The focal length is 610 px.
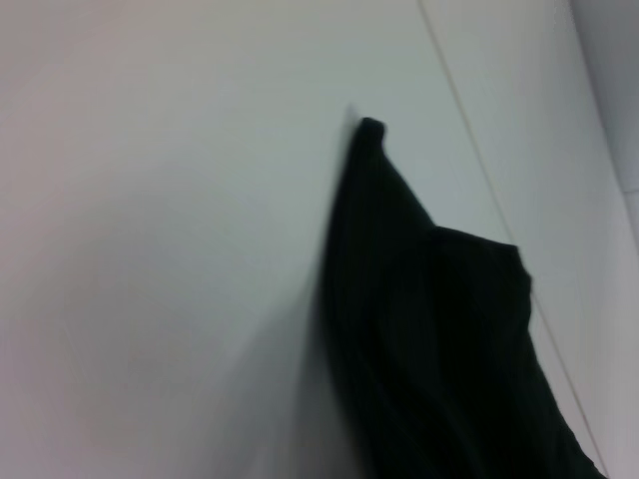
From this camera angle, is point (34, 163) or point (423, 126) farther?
point (423, 126)

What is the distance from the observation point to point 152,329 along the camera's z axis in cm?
15.0

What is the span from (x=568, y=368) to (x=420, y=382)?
1.051 ft

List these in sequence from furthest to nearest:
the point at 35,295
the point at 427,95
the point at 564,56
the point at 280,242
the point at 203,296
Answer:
the point at 564,56
the point at 427,95
the point at 280,242
the point at 203,296
the point at 35,295

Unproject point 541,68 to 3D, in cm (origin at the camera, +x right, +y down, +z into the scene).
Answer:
(23.0, -17.6, 61.8)

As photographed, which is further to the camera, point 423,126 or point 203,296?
point 423,126

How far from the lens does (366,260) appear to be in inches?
9.46

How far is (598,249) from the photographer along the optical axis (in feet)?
2.382

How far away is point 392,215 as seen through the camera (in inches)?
10.41

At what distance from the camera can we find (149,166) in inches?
6.21

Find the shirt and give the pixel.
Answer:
(439, 330)

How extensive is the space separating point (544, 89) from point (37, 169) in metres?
0.582

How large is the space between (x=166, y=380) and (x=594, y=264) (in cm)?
64.3

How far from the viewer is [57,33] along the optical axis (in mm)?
140

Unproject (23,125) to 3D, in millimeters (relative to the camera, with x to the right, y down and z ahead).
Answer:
(-61, -25, 130)

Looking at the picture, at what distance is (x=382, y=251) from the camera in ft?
0.828

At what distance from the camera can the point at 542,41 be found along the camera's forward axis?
0.647m

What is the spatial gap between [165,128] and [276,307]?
0.066m
